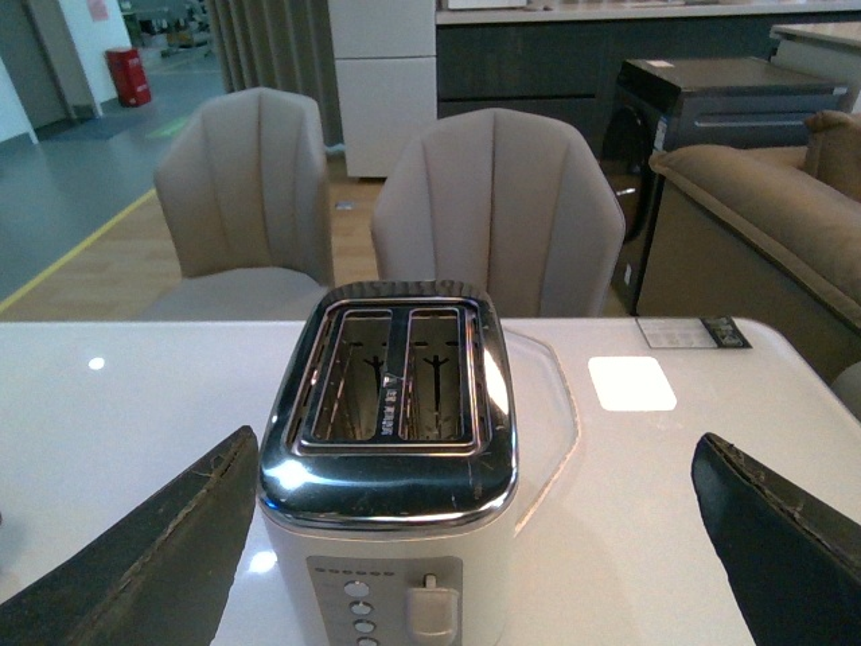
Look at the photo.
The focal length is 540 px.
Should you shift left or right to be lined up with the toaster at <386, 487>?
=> left
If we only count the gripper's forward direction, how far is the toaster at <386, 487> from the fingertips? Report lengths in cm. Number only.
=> 12.5
